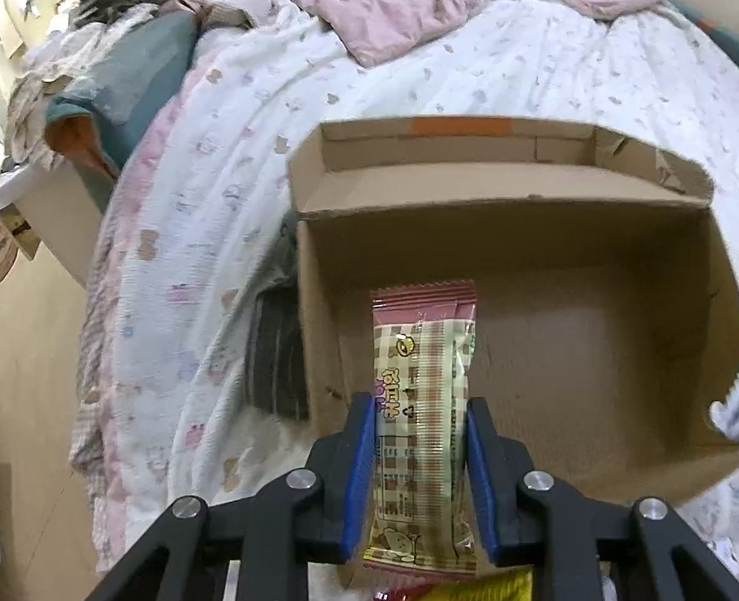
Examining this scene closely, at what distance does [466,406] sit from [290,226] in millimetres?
225

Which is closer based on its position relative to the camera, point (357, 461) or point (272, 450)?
point (357, 461)

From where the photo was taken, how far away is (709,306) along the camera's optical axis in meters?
0.199

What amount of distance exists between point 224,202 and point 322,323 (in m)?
0.206

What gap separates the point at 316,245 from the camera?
210 millimetres

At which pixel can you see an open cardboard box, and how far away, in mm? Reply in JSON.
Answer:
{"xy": [539, 257], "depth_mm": 259}

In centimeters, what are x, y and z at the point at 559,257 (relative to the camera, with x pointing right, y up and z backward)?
(14.1, 3.3, -26.2)

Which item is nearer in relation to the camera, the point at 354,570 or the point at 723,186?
the point at 354,570

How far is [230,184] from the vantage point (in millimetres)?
353

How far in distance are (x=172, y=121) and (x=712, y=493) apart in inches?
23.89

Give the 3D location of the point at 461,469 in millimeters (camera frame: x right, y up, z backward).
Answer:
(25, -48, -100)

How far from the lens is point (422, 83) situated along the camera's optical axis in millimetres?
503

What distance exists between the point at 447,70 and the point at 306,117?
0.262 meters

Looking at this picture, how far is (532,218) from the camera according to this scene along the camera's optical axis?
206 millimetres

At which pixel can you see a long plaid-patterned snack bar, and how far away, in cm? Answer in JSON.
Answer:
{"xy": [423, 409], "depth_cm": 11.2}

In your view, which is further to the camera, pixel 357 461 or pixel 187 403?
pixel 187 403

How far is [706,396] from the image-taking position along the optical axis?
0.202m

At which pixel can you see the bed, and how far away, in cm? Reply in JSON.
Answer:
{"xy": [539, 52], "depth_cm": 54.0}

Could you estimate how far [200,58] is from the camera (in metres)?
0.390

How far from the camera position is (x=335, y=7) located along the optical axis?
1.987ft
